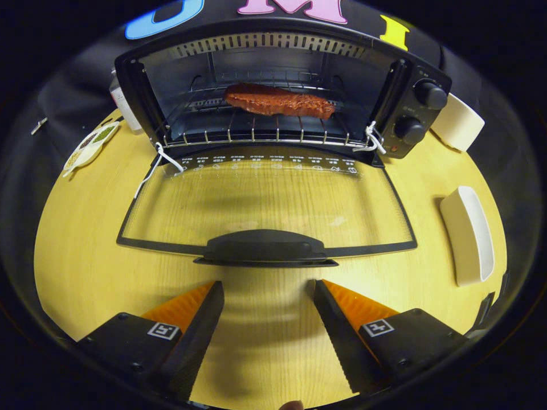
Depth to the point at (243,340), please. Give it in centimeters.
roughly 11.8 cm
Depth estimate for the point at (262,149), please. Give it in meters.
roughly 0.227 m
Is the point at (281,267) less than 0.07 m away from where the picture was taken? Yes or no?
no
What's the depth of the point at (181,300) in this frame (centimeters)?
roughly 10.0 cm
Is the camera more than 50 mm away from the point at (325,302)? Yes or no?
yes
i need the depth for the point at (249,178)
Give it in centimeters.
roughly 20.2 cm
